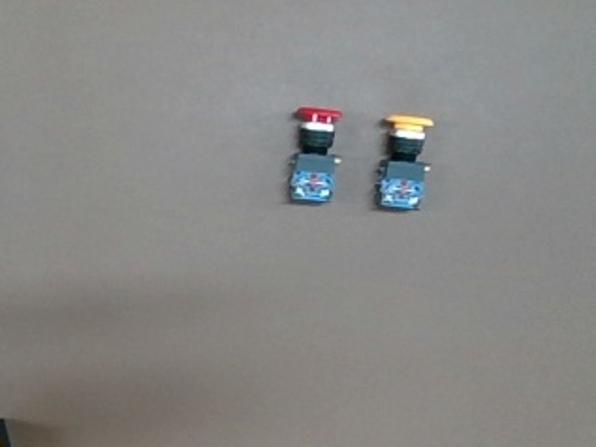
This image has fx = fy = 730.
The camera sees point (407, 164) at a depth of 61.9 cm.
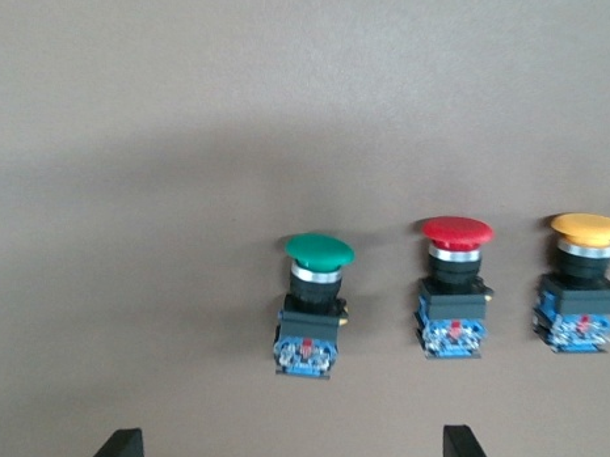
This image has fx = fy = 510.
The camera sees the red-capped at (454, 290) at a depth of 27.9 cm.
